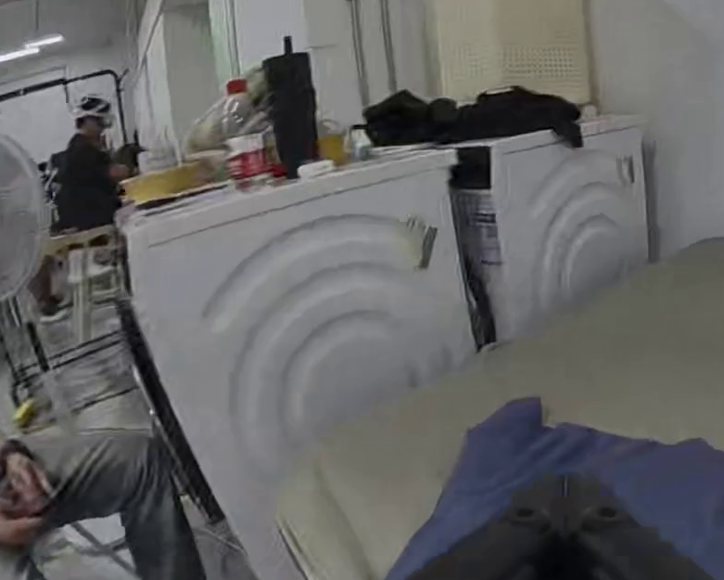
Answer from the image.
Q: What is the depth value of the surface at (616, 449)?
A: 53.9 cm
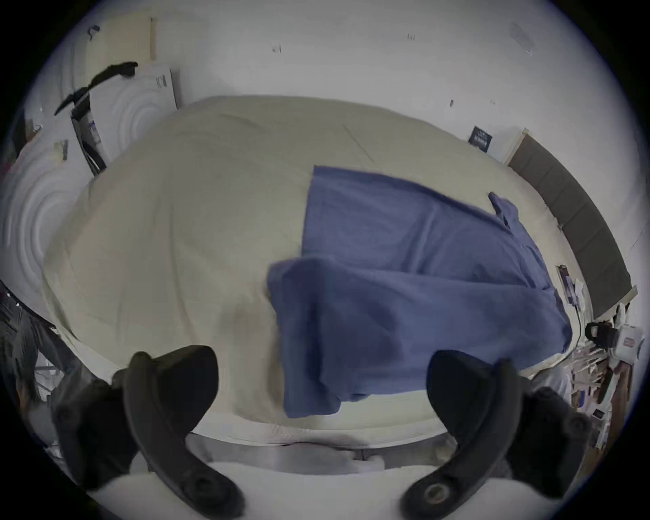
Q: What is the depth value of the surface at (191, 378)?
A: 5.4 cm
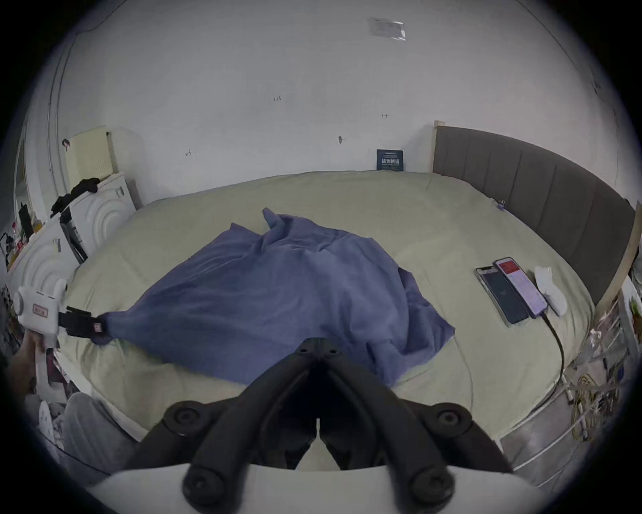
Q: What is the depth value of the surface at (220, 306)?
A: 26.8 cm
